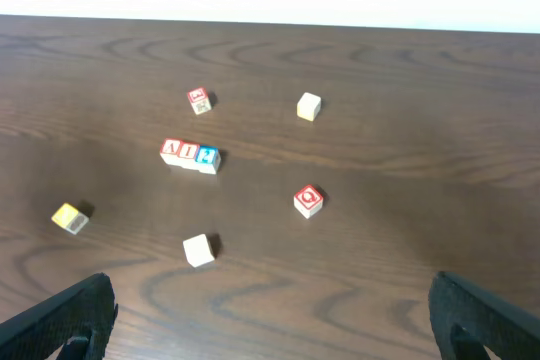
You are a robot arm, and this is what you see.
tool tip to the block at pixel (308,199) = 14.4 inches.
